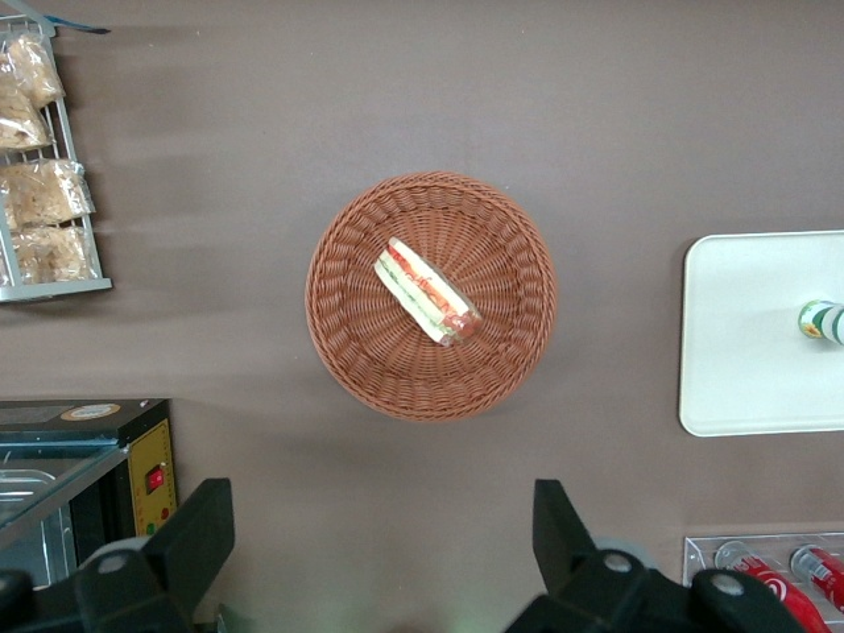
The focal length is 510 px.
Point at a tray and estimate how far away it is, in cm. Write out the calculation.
Position in the image: (737, 342)
Opposite edges: (760, 234), (760, 433)
Size in pixels = 433 - 234 = 199 px
Actual size ≈ 25.4 cm
Distance from the camera = focal length · actual size / size in pixels = 510 · 25.4 / 199 = 65.1 cm
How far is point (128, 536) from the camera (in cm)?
58.2
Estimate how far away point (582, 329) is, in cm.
63.4
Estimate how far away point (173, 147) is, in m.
0.588
